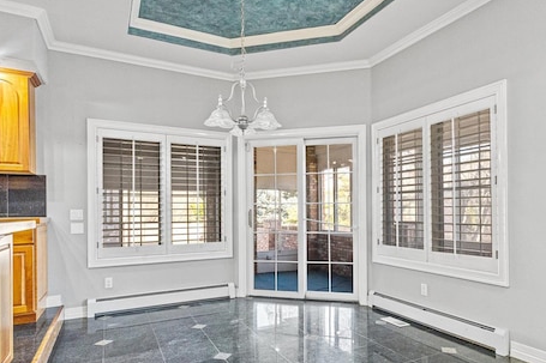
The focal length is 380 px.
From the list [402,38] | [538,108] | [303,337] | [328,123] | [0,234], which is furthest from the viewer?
[328,123]

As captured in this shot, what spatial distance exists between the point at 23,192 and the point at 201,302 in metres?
2.29

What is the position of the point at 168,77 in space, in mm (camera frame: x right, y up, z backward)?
(-1298, 1306, -5090)

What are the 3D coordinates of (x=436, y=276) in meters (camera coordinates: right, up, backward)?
(1.66, -0.96, -3.69)

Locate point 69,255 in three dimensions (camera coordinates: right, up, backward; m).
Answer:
(-2.24, -0.84, -4.41)

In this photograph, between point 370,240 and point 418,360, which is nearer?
point 418,360

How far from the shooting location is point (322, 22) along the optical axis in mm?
4203

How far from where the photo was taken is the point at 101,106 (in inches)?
185

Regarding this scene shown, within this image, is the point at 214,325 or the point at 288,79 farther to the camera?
the point at 288,79

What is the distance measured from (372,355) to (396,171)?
2099mm

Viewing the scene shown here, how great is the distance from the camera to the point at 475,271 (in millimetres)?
3222

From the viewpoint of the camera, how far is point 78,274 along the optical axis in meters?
4.44

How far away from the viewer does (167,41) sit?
14.8ft

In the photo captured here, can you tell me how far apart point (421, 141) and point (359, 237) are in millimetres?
1472

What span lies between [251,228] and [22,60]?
300 cm

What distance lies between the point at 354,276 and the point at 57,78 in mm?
4134

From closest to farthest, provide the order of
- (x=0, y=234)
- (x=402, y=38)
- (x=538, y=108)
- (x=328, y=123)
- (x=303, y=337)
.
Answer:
(x=0, y=234), (x=538, y=108), (x=303, y=337), (x=402, y=38), (x=328, y=123)

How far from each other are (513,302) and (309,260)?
2.54 m

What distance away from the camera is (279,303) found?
4.74 metres

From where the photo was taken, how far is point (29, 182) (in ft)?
14.1

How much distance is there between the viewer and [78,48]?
4612 millimetres

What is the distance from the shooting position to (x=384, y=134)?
4.51m
